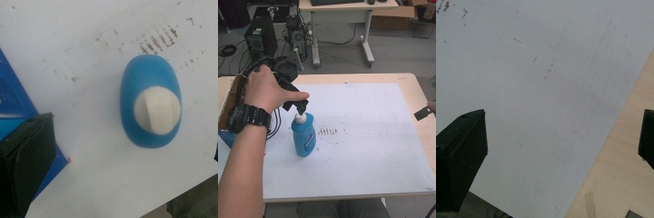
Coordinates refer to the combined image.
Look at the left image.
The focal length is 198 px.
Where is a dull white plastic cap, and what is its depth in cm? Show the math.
Position in the image: (157, 110)
Edges: (135, 101), (178, 118)
Apparent size = sqrt((178 - 135)^2 + (118 - 101)^2) = 46 px
True size ≈ 3.2 cm
Distance from the camera = focal length * true size / apparent size = 198 * 3.2 / 46 = 13.8 cm
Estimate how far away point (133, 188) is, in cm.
33.2
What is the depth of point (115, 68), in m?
0.325
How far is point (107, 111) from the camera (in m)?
0.328
